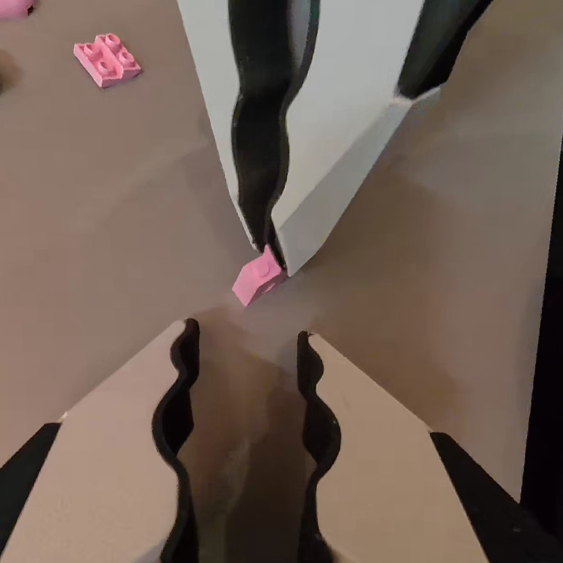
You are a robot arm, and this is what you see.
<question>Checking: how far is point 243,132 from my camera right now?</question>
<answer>12.5 centimetres</answer>
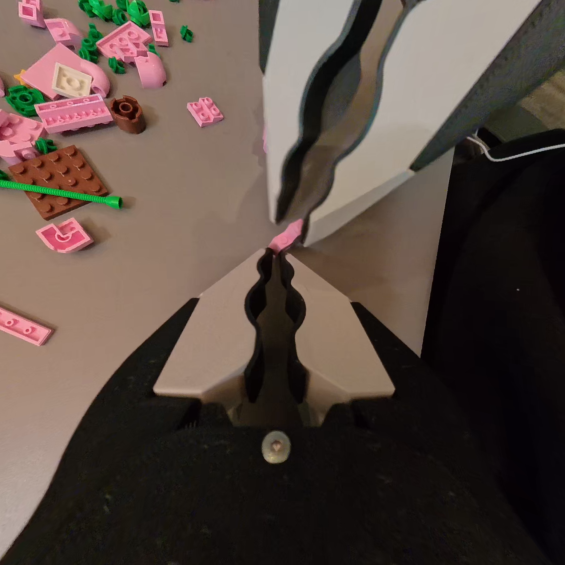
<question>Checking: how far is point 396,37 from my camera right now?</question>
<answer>6.6 centimetres</answer>
